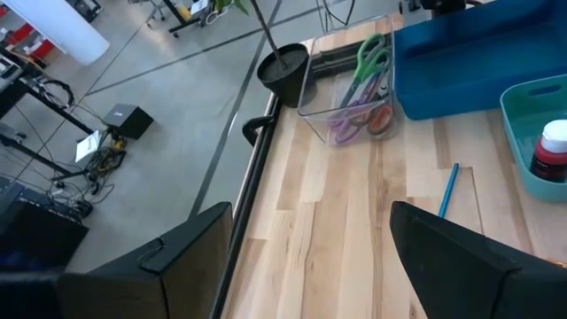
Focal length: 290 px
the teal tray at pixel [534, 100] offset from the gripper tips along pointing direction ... 295mm
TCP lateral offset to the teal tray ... right 326mm
